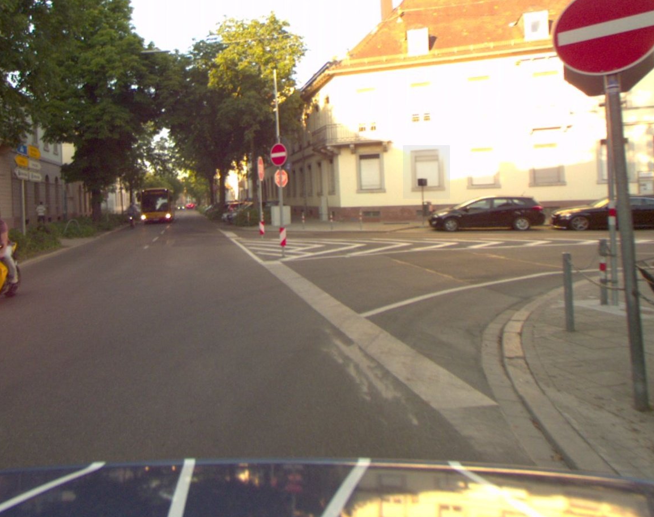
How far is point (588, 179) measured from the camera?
28.1m

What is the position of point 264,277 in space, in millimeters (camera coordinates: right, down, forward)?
(-1415, 414, 11179)

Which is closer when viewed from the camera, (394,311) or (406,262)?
(394,311)

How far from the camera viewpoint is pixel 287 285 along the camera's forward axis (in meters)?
10.1

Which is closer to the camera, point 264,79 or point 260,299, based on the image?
point 260,299

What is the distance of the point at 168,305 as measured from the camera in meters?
8.11

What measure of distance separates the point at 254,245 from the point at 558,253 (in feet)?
29.8

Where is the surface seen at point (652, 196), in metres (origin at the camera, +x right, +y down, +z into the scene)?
(14.10, -3.01, 28.08)

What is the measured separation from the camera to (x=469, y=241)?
1975cm

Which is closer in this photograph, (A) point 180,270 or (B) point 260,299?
(B) point 260,299

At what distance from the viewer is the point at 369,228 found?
2688cm

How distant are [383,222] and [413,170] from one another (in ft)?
10.2

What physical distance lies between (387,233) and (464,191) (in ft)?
20.0

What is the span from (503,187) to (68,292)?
77.6 feet

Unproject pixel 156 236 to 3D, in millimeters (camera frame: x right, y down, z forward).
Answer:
(-8617, -993, 24855)

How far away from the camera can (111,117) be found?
26.0m

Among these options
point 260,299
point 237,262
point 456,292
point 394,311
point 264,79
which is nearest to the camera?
point 394,311

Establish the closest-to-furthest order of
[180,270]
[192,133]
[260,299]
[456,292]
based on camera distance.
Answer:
[260,299]
[456,292]
[180,270]
[192,133]

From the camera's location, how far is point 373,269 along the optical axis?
12.5m

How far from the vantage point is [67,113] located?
25.2 metres

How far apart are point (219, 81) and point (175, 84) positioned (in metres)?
2.49

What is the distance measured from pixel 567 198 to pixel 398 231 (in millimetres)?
8588

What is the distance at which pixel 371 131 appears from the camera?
29.1 m
